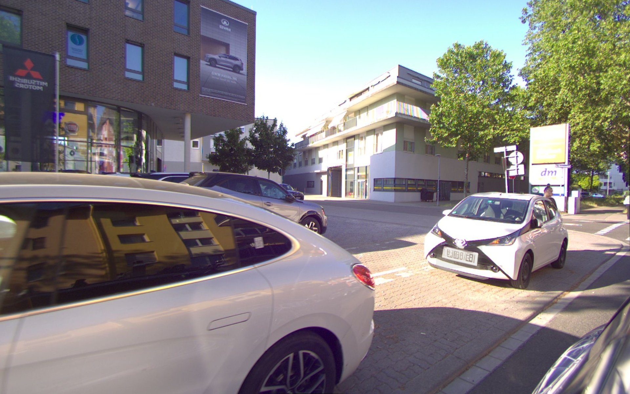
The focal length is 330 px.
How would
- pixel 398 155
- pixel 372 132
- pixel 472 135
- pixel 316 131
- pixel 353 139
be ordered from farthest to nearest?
pixel 316 131 > pixel 353 139 > pixel 372 132 > pixel 398 155 > pixel 472 135

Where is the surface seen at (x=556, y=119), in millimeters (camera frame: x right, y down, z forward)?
(21138, -6084, 28054)

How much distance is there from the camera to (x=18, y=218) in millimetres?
1271

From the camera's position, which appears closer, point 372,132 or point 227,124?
point 227,124

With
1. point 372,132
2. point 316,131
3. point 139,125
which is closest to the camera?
point 139,125

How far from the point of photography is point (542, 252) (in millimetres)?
5593

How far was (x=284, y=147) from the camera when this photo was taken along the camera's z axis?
2596 centimetres

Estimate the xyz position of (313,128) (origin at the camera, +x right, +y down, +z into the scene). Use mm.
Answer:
(412, -9802, 51601)

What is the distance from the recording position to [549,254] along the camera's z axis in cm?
582

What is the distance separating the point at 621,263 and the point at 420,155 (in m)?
29.9

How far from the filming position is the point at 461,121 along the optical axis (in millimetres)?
29386

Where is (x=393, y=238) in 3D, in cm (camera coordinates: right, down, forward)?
(235, 124, 920)

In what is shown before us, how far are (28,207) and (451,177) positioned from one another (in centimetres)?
4288

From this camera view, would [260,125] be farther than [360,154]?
No

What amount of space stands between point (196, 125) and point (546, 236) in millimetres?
23420

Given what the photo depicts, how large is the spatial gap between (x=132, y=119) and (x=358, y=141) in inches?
1030

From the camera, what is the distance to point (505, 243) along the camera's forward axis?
5.01 m

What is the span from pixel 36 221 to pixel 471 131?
32.4 m

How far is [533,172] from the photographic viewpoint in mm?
24404

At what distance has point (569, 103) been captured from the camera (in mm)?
27046

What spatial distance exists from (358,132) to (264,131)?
16.7m

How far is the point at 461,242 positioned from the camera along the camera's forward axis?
5286 mm

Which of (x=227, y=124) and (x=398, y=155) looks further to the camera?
(x=398, y=155)
